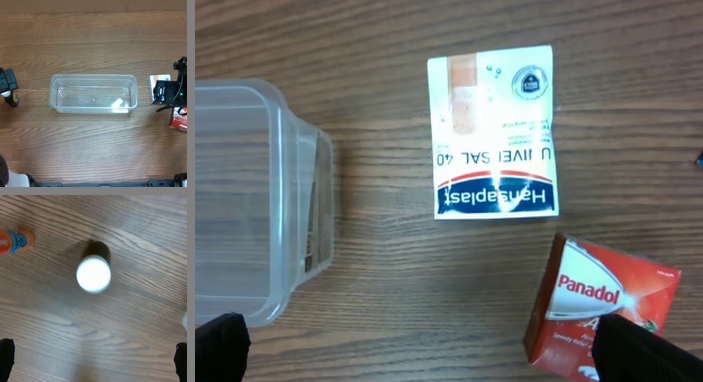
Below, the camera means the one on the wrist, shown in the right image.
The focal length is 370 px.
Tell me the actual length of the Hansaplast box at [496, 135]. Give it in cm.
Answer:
The physical length of the Hansaplast box at [496, 135] comes to roughly 10.6 cm.
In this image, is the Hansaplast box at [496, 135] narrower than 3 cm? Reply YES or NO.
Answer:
NO
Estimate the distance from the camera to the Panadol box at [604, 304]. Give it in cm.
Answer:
The scene depth at the Panadol box at [604, 304] is 22.8 cm.
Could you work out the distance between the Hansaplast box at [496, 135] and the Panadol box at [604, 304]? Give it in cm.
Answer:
The Hansaplast box at [496, 135] and the Panadol box at [604, 304] sit about 12.6 cm from each other.
